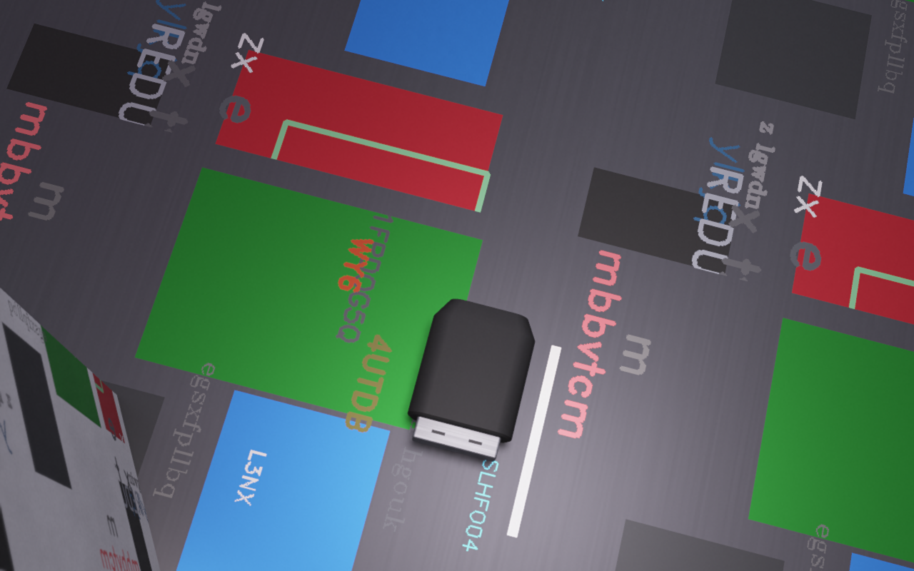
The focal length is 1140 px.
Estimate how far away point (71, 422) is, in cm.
26.5
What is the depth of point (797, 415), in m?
0.347
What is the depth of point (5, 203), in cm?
35.3
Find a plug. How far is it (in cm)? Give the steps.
Position in the image: (471, 379)
Edge pixels: (453, 451), (490, 307)
Size in pixels = √((490 − 453)² + (451 − 307)²) = 149 px
True size ≈ 4.4 cm
Depth = focal length × true size ÷ size in pixels = 1140 × 4.4 ÷ 149 = 33.7 cm
